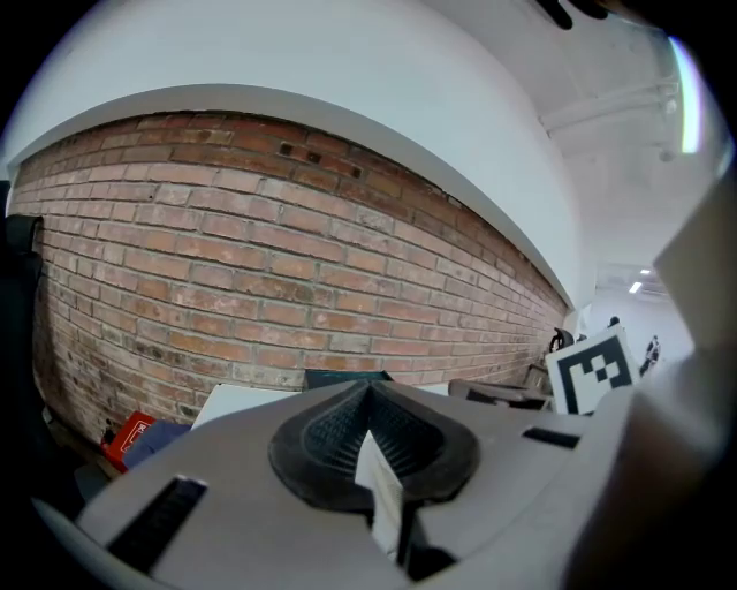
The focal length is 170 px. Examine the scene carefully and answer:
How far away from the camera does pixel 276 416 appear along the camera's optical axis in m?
0.058

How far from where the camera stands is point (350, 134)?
334 mm

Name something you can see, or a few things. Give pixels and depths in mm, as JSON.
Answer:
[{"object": "brick wall", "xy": [288, 266], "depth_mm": 395}]

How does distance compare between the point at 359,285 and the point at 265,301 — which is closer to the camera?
the point at 265,301

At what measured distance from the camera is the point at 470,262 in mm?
624

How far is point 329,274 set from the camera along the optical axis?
43.5 centimetres

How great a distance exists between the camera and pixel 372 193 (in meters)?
0.447

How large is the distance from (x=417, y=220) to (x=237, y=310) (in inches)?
22.12

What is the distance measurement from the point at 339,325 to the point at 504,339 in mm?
944

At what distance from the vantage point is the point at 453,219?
0.565 meters

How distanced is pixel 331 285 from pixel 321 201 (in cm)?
21.8

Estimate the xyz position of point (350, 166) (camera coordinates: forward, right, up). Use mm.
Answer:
(413, -50, 353)

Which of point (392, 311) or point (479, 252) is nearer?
point (392, 311)

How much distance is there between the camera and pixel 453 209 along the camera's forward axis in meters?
0.559

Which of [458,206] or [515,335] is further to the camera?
[515,335]

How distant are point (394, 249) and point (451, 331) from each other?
15.49 inches

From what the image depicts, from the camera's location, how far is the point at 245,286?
36.2cm

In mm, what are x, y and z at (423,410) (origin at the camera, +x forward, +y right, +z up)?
(68, 24, -52)
